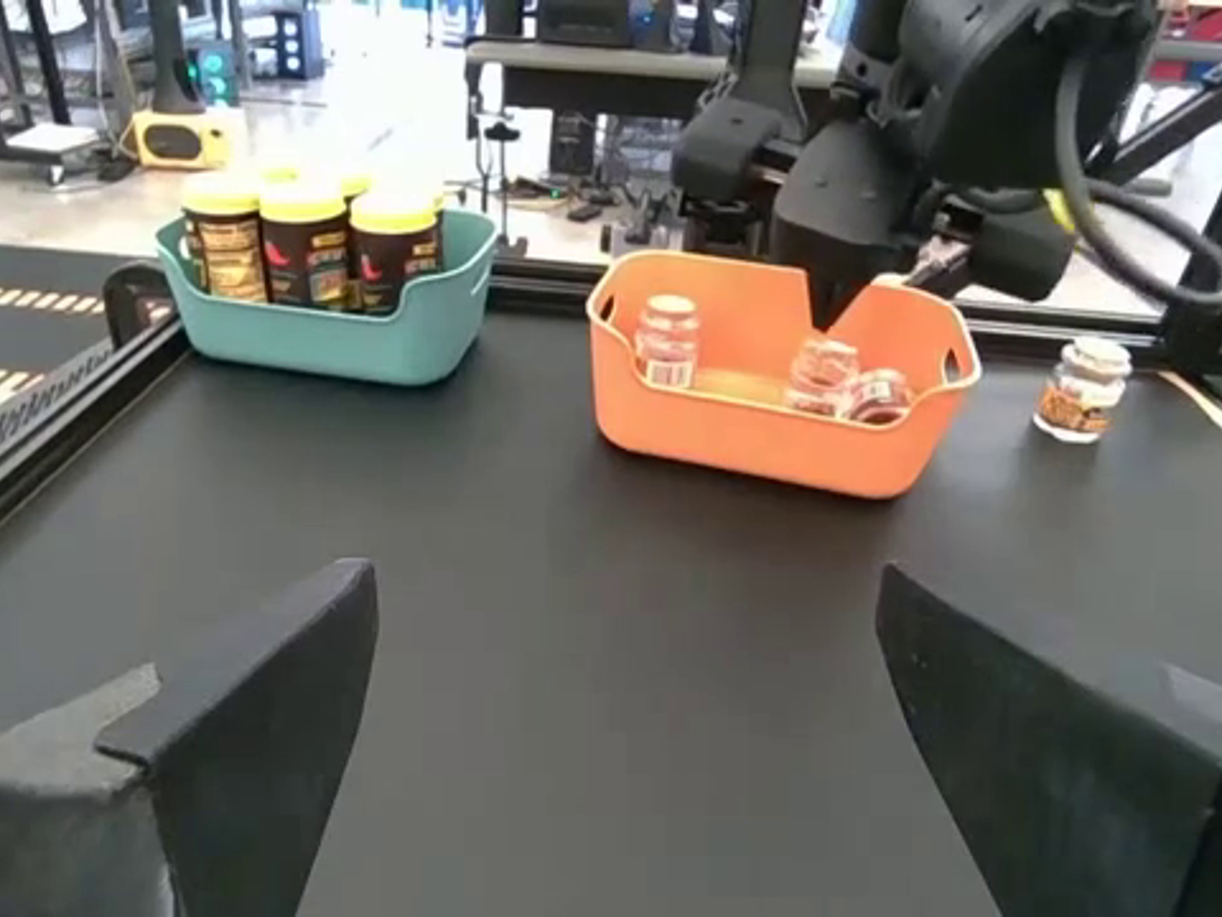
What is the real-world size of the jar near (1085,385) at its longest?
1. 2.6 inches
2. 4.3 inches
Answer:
1
